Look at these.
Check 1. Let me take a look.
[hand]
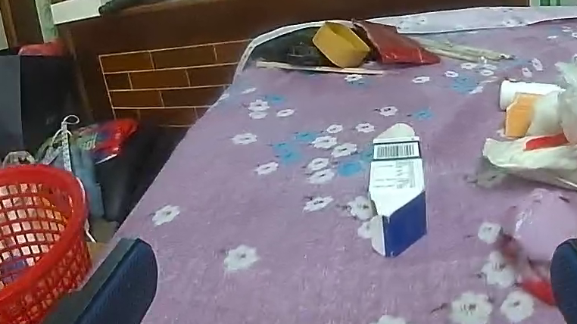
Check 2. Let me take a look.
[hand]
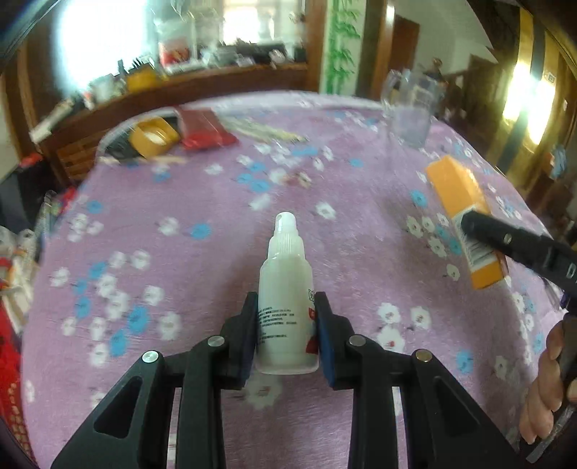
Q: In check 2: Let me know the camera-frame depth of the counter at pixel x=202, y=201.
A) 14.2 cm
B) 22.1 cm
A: B) 22.1 cm
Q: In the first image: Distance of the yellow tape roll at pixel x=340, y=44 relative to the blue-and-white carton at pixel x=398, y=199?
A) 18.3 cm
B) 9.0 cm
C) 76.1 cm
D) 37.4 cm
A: D) 37.4 cm
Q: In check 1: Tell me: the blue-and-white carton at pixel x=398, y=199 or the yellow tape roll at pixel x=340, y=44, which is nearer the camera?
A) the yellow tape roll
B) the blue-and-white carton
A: B) the blue-and-white carton
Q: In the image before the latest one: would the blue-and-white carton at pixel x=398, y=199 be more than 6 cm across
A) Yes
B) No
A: B) No
